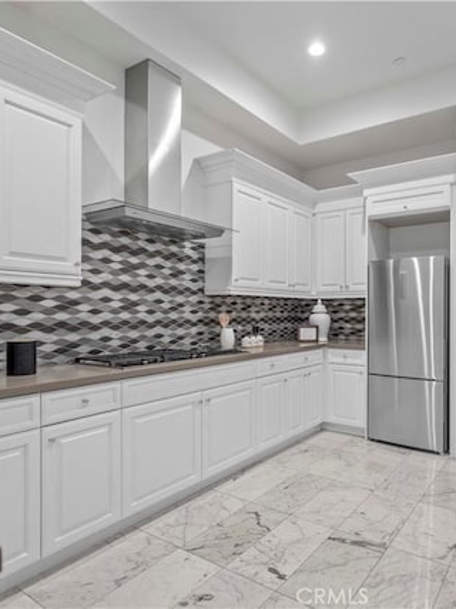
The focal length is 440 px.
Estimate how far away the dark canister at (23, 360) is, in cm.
216.6
